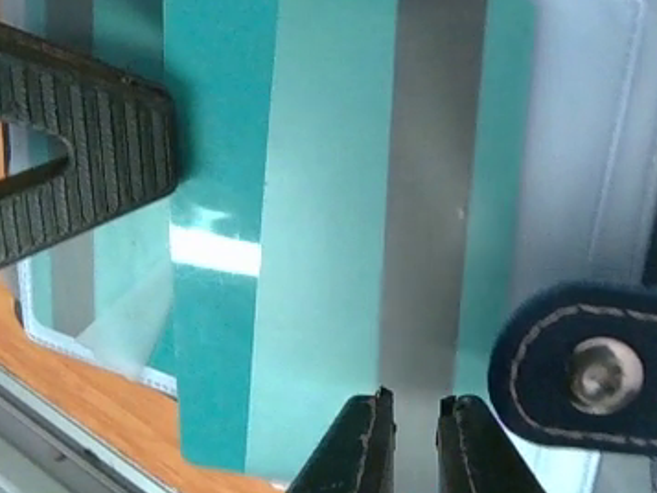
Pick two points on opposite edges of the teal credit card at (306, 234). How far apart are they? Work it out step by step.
True size ≈ 5.5 cm
Edge pixels: (172, 225), (512, 248)
Apparent size = √((512 - 172)² + (248 - 225)²) = 341 px
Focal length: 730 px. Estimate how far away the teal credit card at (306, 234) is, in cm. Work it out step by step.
Distance = focal length · true size / apparent size = 730 · 5.5 / 341 = 11.8 cm
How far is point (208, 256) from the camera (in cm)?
11.8
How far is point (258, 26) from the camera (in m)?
0.109
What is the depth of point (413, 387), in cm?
11.5
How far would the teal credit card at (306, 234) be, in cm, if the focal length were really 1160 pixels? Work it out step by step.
Distance = focal length · true size / apparent size = 1160 · 5.5 / 341 = 18.7 cm
